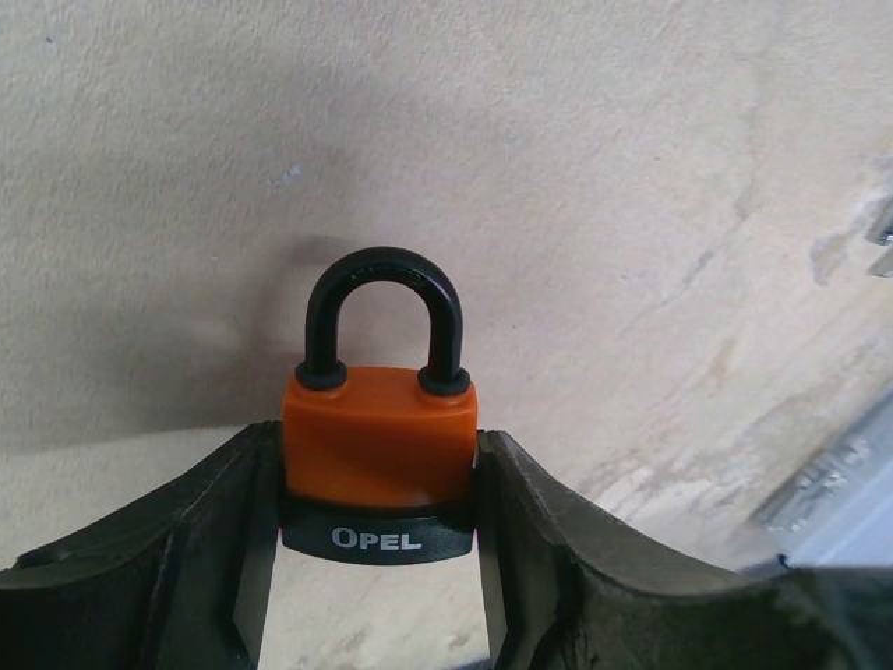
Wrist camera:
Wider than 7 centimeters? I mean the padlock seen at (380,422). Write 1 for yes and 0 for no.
0
